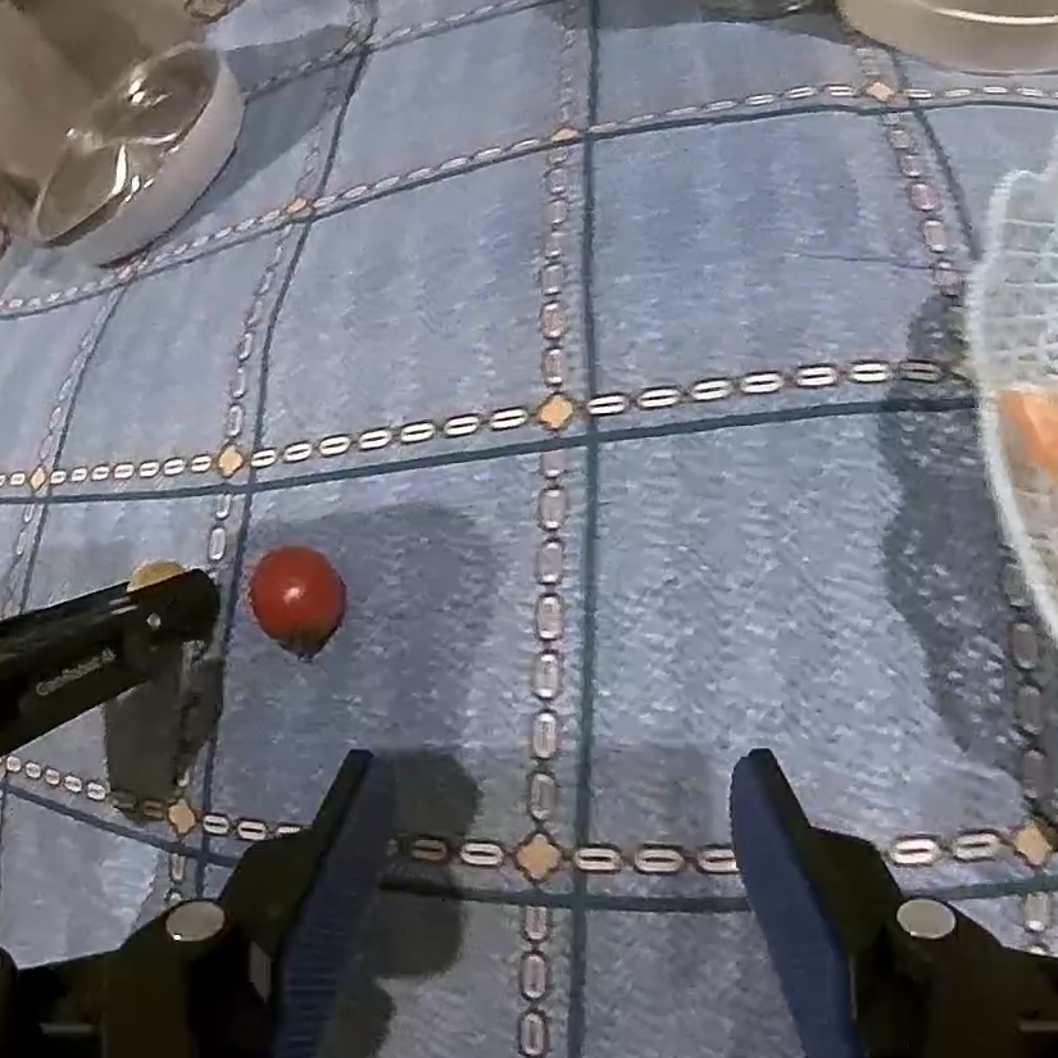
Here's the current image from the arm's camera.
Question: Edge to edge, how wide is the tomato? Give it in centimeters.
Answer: 3.3 cm

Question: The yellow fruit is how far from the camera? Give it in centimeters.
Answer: 24.8 cm

